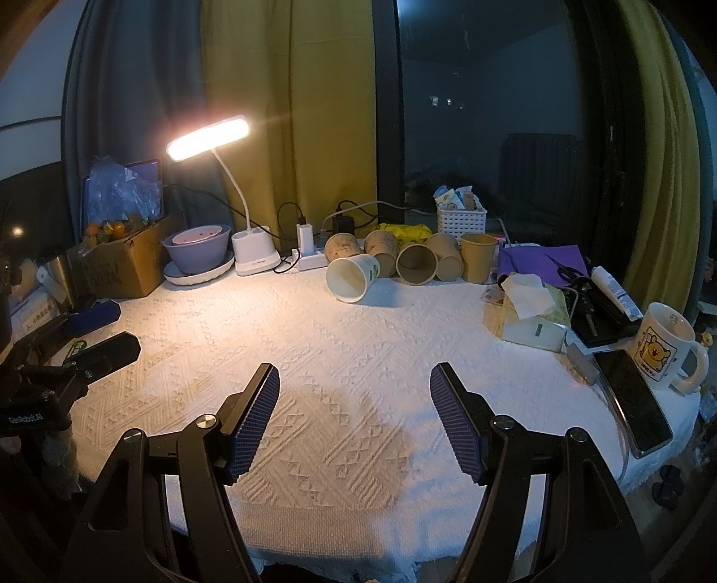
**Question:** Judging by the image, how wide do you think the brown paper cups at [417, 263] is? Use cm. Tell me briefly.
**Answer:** Side to side, the width of the brown paper cups at [417, 263] is about 7.5cm.

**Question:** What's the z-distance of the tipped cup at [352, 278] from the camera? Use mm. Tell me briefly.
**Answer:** The distance between the lens and the tipped cup at [352, 278] is 441mm.

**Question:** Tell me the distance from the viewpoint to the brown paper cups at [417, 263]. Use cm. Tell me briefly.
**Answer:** The brown paper cups at [417, 263] is at a depth of 50.2cm.

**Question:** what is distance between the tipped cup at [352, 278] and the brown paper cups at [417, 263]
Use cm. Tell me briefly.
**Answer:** Going straight from the tipped cup at [352, 278] to the brown paper cups at [417, 263] covers 13.8cm.

